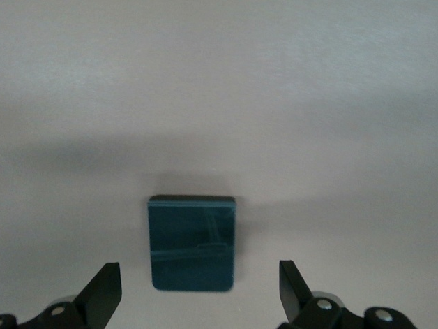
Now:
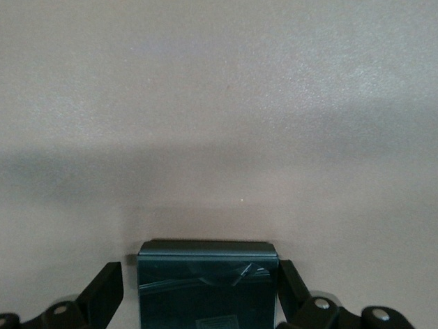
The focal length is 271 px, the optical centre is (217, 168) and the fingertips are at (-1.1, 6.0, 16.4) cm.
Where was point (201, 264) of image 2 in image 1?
[187, 209]
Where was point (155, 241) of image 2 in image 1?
[159, 196]
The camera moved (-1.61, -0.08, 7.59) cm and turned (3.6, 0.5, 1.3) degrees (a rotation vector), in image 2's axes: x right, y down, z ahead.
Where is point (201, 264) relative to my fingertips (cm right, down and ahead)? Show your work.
In image 1: (187, 209)
Lens distortion: small
Corrected for the turn = (187, 209) rotated by (-3.6, -0.5, -1.3) degrees = (185, 227)
Parallax in y = 227 - 264 = -37 px
Pixels from centre = 227 - 168 = 59 px
Depth = (focal length * move down - pixels from centre * move ahead) / parallax = (271 * (-0.08) - 59 * 7.59) / (-37) = (-21.68 - 447.81) / (-37) = -469.49 / (-37) = 12.7 cm
Right of the camera = (x - centre x) * depth / focal length = (201 - 217) * 12.7 / 271 = -0.7 cm
Down from the camera = (y - centre y) * depth / focal length = (264 - 168) * 12.7 / 271 = 4.5 cm
From the fingertips = (right, down, depth) - fingertips = (-0.7, 4.5, 12.7) - (-1.1, 6.0, 16.4) = (0.4, -1.5, -3.7) cm
Between the fingers? no
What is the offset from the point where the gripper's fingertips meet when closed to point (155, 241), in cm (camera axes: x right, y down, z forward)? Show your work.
In image 1: (159, 196)
Lens distortion: small
Corrected for the turn = (159, 196) rotated by (-3.6, -0.5, -1.3) degrees = (157, 215)
Parallax in y = 215 - 241 = -26 px
Pixels from centre = 215 - 168 = 47 px
Depth = (focal length * move down - pixels from centre * move ahead) / parallax = (271 * (-0.08) - 47 * 7.59) / (-26) = (-21.68 - 356.73) / (-26) = -378.41 / (-26) = 14.6 cm
Right of the camera = (x - centre x) * depth / focal length = (155 - 217) * 14.6 / 271 = -3.3 cm
Down from the camera = (y - centre y) * depth / focal length = (241 - 168) * 14.6 / 271 = 3.9 cm
From the fingertips = (right, down, depth) - fingertips = (-3.3, 3.9, 14.6) - (-1.1, 6.0, 16.4) = (-2.2, -2.1, -1.8) cm
Between the fingers? no
